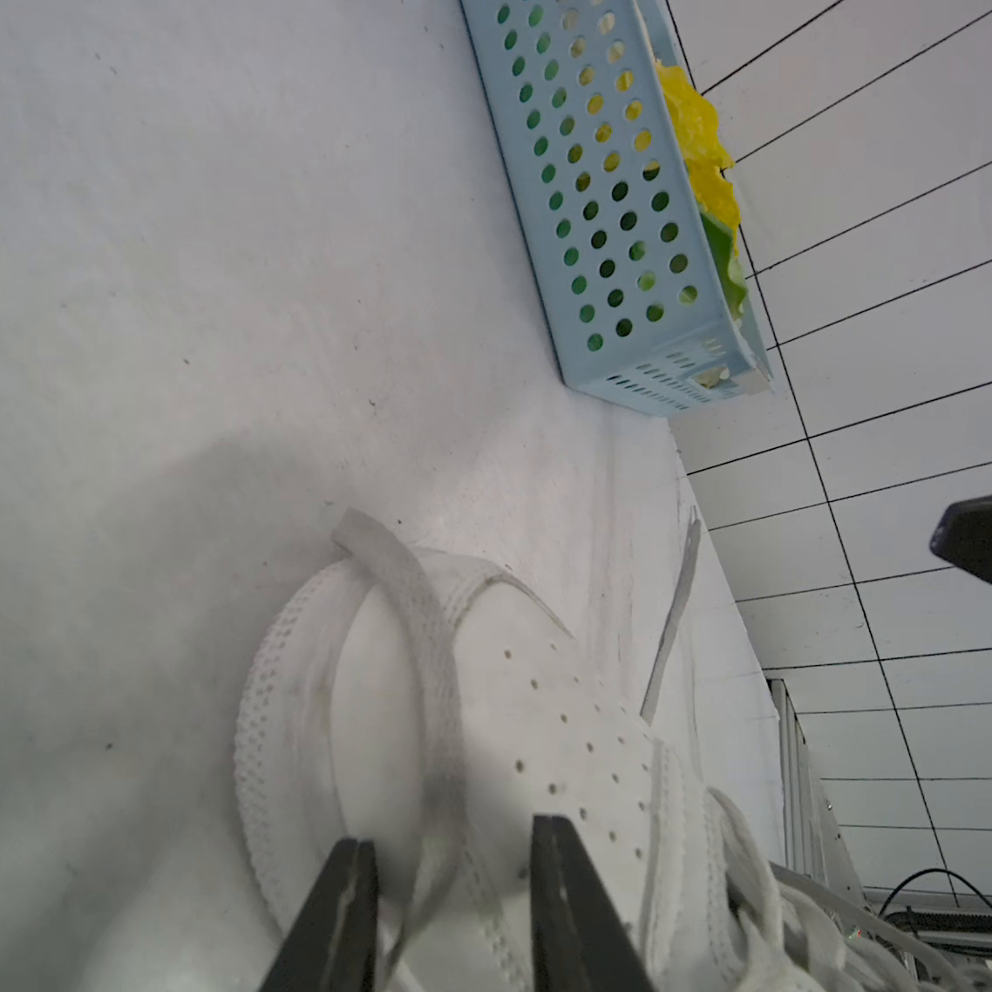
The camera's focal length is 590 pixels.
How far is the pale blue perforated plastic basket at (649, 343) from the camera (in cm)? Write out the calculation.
Real size ≈ 8.0 cm
Edges: (520, 219), (686, 174)
Size in the image = √((686 − 520)² + (219 − 174)²) = 172 px
Distance from the camera = focal length × real size ÷ size in the image = 590 × 8.0 ÷ 172 = 27.4 cm
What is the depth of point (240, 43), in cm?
16.4
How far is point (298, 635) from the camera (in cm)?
11.6
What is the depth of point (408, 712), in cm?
9.6
